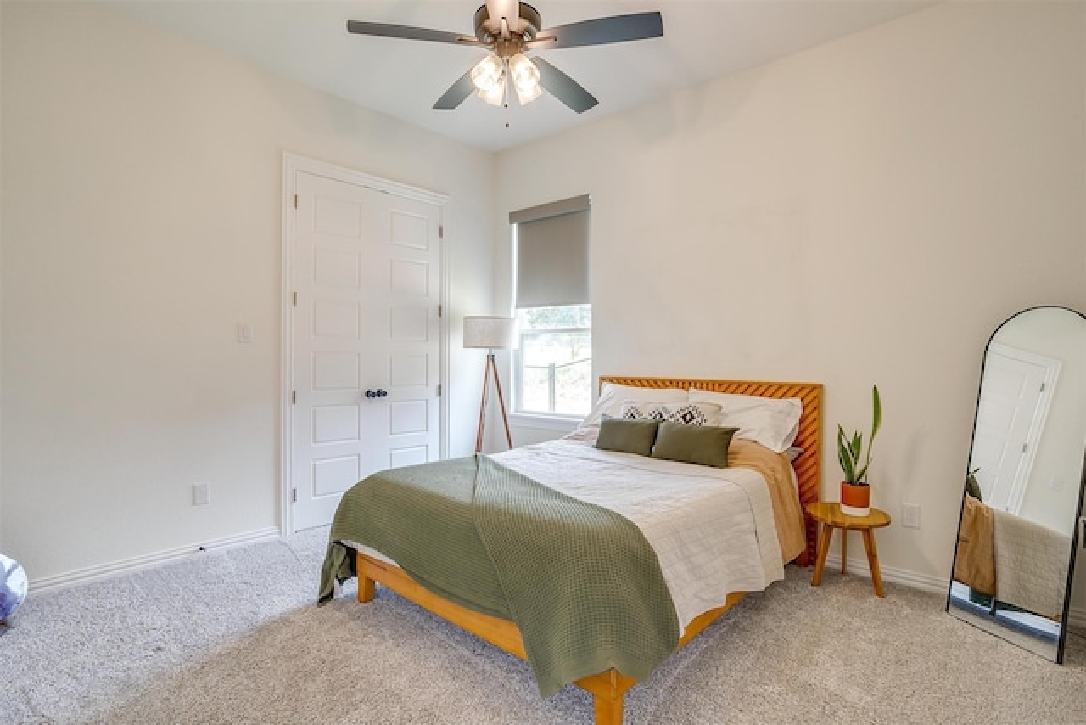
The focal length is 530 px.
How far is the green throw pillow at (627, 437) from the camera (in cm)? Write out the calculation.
Endpoints: (598, 430), (656, 439)
True size ~ 33.2 cm
Apparent size = sqrt((656 - 598)**2 + (439 - 430)**2) = 59 px
Depth = focal length * true size / apparent size = 530 * 33.2 / 59 = 298.2 cm
